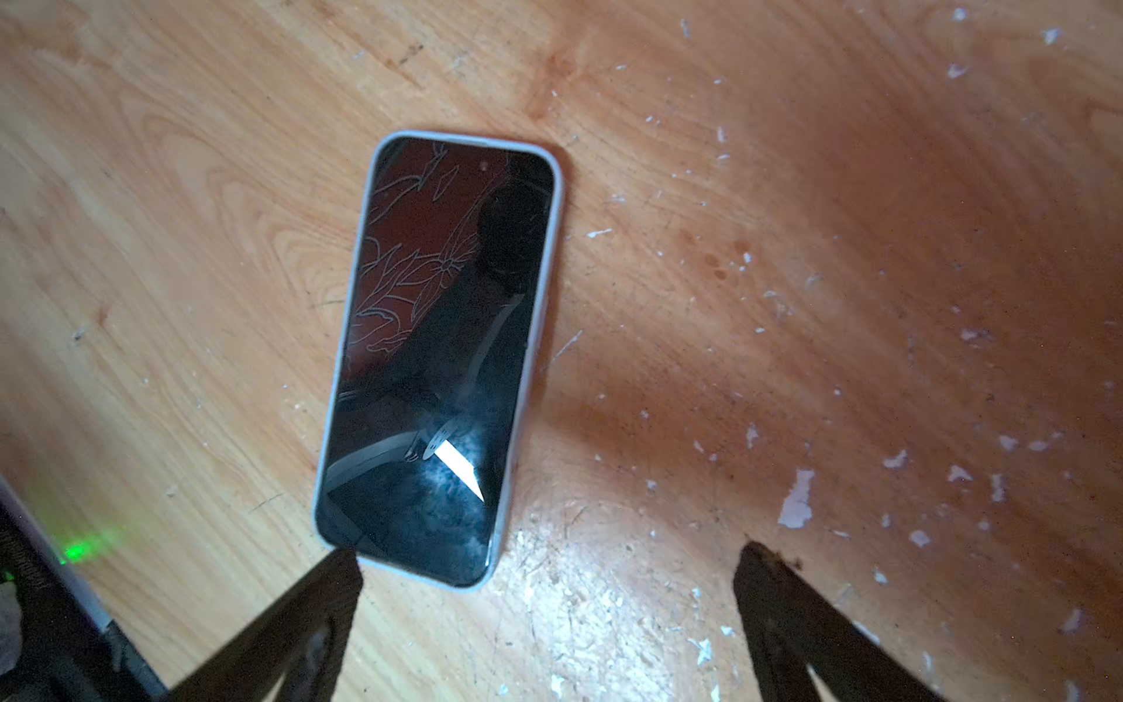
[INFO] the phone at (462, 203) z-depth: 14.2 centimeters
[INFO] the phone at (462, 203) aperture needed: 7.4 centimeters
